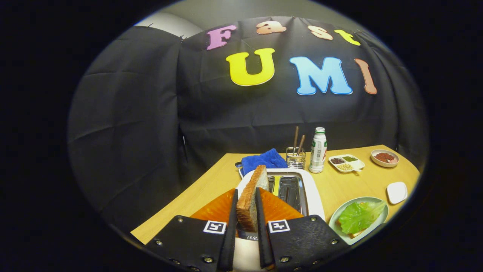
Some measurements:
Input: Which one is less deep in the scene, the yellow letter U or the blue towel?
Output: the blue towel
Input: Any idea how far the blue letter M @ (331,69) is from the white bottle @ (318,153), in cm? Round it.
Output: 59 cm
